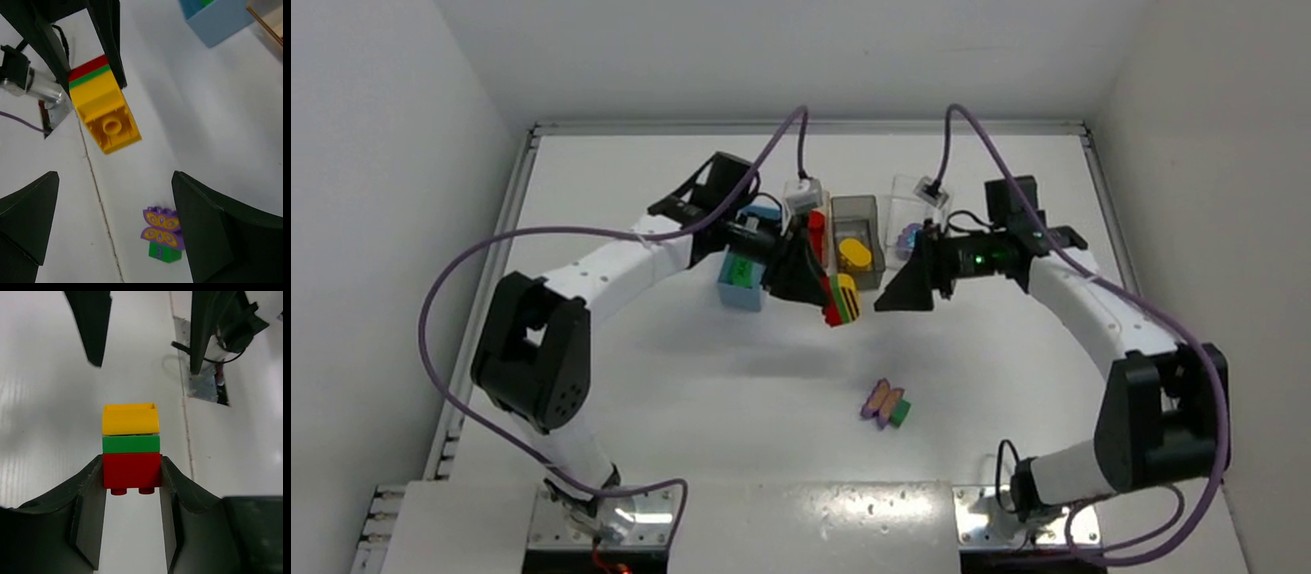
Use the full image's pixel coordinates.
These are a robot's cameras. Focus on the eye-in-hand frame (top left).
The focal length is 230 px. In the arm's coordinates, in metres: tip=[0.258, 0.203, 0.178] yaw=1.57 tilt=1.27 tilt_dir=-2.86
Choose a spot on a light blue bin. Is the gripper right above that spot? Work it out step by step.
Light blue bin: pixel (215, 21)
Going straight down, the gripper lands at: (219, 195)
Error right in the image ~ 0.042 m
Error up in the image ~ 0.206 m
Image right, in the arm's axes = (cos(yaw), sin(yaw)) = (cos(1.57), sin(1.57)) = (0.001, 1.000)
Image up, in the arm's axes = (-sin(yaw), cos(yaw)) = (-1.000, 0.001)
Move = error right * image right + error up * image up = 0.042 * (0.001, 1.000) + 0.206 * (-1.000, 0.001) = (-0.206, 0.042) m
Goal = tip + move = (0.258, 0.203) + (-0.206, 0.042) = (0.052, 0.245) m
Distance to move = sqrt((-0.206)**2 + 0.042**2) = 0.210 m
Lined up (within 0.02 m)? 0.210 >= 0.02, so no
